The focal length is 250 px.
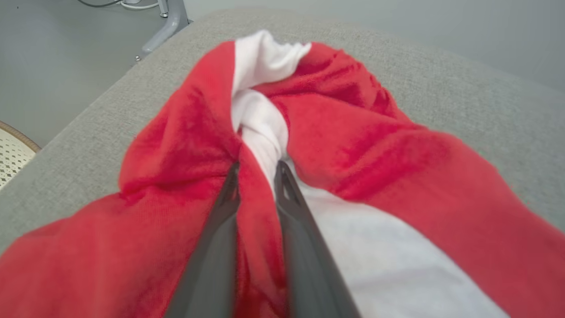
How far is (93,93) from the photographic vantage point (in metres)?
0.635

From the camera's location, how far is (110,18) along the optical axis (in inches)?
30.90

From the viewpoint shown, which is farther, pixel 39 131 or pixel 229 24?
pixel 39 131

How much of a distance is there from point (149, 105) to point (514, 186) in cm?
21.3

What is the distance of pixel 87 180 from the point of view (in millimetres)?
126

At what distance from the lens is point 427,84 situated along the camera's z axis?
0.172 metres

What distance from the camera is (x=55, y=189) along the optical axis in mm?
124

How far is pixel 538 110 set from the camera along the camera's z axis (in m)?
0.166

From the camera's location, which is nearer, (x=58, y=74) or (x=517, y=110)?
(x=517, y=110)

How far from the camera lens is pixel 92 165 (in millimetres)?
131

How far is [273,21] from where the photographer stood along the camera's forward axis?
223 mm

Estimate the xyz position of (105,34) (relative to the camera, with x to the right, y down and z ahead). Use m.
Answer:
(-0.575, -0.405, 0.747)

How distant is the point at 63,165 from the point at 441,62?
265 millimetres

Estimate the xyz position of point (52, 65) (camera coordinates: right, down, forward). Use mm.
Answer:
(-693, -281, 679)

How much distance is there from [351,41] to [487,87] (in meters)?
0.102

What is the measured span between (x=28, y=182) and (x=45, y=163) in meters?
0.013

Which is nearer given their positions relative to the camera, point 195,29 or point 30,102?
point 195,29
